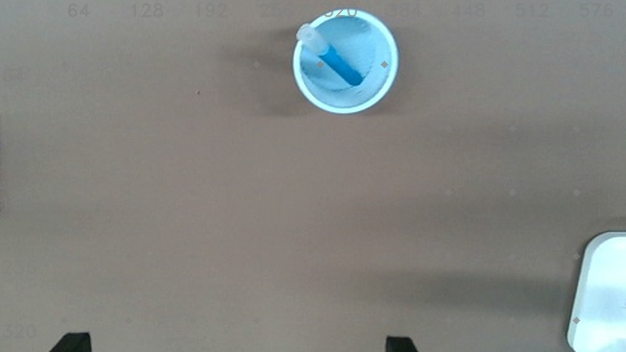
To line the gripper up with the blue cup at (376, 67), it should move 11.7 cm to the right and 12.0 cm up.
